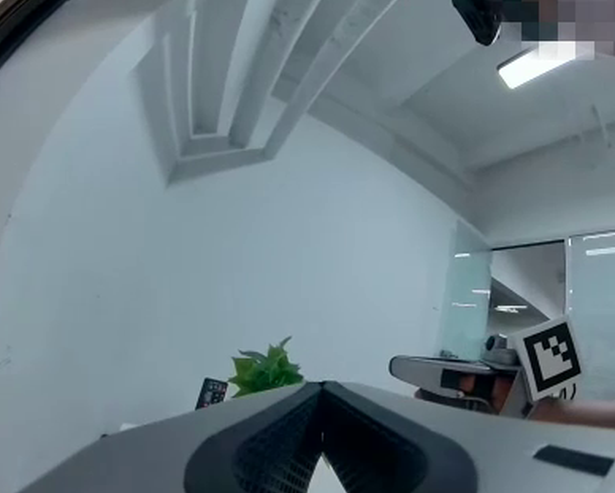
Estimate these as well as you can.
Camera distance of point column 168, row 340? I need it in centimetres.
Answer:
110.3 centimetres
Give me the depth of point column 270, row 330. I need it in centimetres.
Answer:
133.8 centimetres
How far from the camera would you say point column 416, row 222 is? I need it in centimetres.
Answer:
204.2 centimetres
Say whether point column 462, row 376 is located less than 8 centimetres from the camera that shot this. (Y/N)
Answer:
N
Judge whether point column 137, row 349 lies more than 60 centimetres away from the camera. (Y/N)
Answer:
Y
